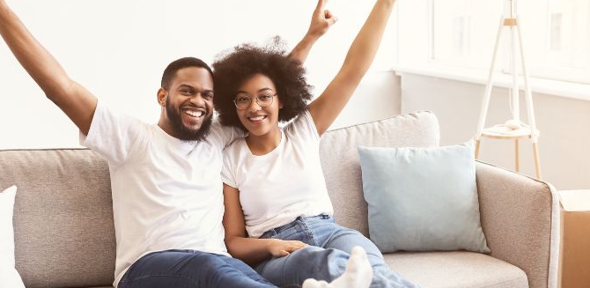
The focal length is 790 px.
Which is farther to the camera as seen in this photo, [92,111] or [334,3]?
[334,3]

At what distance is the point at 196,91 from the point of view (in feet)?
7.35

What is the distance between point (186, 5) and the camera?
14.4 ft

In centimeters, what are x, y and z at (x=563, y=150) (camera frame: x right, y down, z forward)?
(122, 3, 355)

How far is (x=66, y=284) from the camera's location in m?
2.28

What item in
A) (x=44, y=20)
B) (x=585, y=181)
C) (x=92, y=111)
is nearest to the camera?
(x=92, y=111)

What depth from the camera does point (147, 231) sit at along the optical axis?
2125 mm

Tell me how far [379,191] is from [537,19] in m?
1.85

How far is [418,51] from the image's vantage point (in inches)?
195

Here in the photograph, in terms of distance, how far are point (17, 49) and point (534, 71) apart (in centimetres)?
270

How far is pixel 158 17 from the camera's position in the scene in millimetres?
4341

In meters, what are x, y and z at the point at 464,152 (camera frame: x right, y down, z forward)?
(0.56, 0.03, 2.60)

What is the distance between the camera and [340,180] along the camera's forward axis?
259 centimetres

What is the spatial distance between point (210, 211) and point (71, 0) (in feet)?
7.65

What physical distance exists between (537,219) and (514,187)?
15 cm

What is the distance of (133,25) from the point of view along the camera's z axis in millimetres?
4289

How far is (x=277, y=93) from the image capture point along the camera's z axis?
2.45 m

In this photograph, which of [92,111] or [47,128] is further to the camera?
[47,128]

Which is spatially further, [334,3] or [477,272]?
[334,3]

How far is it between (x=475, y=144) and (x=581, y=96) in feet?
1.90

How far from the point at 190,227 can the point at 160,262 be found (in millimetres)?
145

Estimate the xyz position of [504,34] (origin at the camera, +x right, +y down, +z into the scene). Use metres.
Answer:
(1.10, -0.58, 4.14)

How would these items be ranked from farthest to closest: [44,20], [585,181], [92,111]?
[44,20], [585,181], [92,111]
